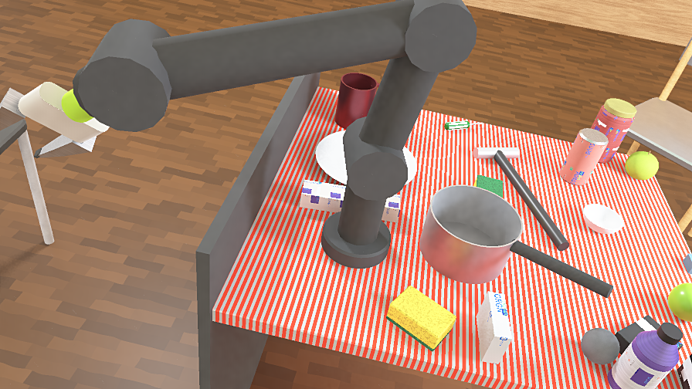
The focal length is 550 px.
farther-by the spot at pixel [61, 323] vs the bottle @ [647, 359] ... 0.77 m
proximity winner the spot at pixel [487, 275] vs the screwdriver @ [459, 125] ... The spot at pixel [487, 275]
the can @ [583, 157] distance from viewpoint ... 1.24 m
